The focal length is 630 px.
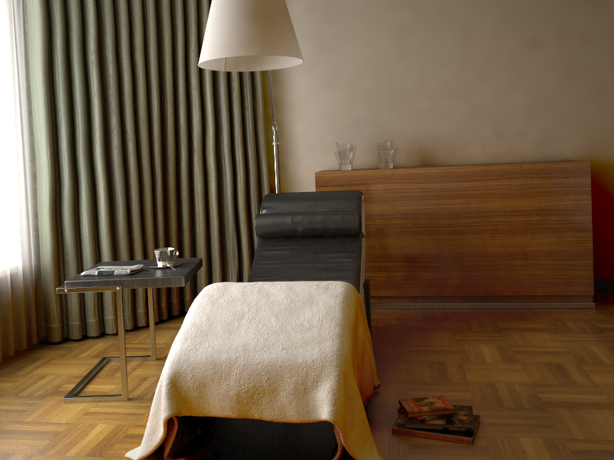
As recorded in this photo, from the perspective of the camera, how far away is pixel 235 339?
7.09ft

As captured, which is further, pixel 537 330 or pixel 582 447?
pixel 537 330

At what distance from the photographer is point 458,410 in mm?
2405

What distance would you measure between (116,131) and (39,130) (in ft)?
1.39

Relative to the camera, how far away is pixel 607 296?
13.8 ft

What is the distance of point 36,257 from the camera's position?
3537 millimetres

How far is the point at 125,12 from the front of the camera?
11.9 ft

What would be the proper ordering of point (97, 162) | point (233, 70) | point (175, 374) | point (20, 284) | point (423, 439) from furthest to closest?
point (97, 162), point (20, 284), point (233, 70), point (423, 439), point (175, 374)

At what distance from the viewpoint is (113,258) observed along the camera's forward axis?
12.3 ft

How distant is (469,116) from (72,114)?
2587mm

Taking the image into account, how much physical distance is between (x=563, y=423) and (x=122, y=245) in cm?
251

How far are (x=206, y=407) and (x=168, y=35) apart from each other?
2568 mm

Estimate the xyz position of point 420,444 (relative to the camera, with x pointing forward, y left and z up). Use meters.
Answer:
(2.24, -0.39, -0.73)

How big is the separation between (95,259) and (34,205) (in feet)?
1.50

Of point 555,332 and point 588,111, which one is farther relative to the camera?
point 588,111

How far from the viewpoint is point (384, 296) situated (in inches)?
162

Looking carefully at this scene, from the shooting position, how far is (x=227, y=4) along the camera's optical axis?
245cm

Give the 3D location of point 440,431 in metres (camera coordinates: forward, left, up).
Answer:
(2.28, -0.46, -0.70)

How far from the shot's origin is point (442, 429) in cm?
229

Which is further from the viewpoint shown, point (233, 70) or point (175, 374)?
point (233, 70)

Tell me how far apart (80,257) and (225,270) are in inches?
38.4

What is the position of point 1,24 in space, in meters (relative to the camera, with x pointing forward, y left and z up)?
(3.18, 1.61, 1.08)

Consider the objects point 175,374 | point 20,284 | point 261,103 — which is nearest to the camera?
point 175,374
